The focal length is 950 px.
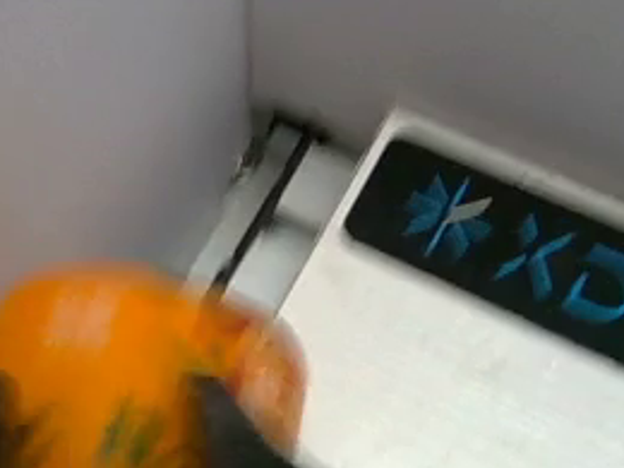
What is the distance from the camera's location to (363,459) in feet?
0.67

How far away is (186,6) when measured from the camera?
19.8 centimetres

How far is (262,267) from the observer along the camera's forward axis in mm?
252

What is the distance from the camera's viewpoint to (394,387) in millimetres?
212

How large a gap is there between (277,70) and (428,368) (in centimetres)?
9.2

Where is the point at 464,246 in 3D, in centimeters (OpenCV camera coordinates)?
(3.4, 0.3, 22.8)

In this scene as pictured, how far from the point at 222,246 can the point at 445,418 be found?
0.08 metres

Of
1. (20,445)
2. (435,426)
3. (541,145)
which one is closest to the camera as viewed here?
(20,445)

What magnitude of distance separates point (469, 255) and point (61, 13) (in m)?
0.12

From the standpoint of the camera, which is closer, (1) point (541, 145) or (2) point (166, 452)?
(2) point (166, 452)

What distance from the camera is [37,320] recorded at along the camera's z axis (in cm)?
14.0

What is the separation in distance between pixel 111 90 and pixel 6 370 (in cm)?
6.5

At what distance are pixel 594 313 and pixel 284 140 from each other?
0.317 feet

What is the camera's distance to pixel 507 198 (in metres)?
0.23

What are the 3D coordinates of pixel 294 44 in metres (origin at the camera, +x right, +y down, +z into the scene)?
(-0.005, -0.048, 0.247)

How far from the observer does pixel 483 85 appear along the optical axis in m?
0.23

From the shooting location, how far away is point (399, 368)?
214 millimetres

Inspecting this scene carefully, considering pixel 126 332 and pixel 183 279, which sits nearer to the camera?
pixel 126 332

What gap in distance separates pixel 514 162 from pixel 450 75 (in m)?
0.03

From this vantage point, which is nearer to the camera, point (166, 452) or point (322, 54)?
point (166, 452)

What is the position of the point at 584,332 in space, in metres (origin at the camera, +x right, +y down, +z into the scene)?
(0.059, 0.022, 0.221)

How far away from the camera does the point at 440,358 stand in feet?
0.71

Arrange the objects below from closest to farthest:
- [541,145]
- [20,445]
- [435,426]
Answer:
[20,445] → [435,426] → [541,145]
